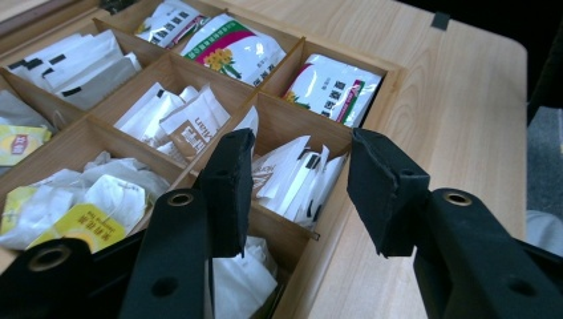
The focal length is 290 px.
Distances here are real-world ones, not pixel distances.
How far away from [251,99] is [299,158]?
0.155 ft

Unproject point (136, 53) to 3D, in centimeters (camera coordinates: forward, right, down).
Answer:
(20.5, -10.4, -7.6)

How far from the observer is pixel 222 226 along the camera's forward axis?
0.08m

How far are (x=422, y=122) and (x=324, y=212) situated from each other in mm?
203

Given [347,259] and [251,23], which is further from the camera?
[251,23]

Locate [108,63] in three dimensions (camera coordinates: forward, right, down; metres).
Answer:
(0.189, -0.114, -0.064)

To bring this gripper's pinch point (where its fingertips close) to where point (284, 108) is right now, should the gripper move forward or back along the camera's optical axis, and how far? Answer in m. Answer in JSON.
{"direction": "forward", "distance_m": 0.072}

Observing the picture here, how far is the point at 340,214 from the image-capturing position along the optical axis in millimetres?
137

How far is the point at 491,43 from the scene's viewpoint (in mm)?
395

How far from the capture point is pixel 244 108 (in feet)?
0.56

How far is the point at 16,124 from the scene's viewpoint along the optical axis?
16.8cm

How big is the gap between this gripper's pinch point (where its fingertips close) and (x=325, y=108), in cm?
10.1

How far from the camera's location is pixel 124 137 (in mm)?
152

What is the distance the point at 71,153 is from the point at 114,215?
4.7cm

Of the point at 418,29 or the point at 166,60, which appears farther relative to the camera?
the point at 418,29

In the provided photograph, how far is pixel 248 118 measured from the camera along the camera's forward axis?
17.4 centimetres

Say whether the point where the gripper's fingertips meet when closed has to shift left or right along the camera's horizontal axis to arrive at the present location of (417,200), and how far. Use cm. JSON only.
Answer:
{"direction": "right", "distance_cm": 3.1}

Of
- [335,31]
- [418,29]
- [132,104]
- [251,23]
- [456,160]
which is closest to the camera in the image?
[132,104]

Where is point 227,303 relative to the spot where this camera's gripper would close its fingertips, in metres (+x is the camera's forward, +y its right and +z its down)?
(0.005, -0.026, 0.061)

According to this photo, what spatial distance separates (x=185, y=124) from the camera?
0.578ft

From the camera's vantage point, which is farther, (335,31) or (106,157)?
(335,31)

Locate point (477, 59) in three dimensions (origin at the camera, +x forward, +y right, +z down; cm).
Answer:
(36.7, 25.1, -12.9)

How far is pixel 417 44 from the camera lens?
372 mm

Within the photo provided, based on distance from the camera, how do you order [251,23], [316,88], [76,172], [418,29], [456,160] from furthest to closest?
[418,29], [456,160], [251,23], [316,88], [76,172]

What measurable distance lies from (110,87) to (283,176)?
0.12m

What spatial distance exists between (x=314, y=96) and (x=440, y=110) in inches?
6.81

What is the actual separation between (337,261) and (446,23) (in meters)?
0.40
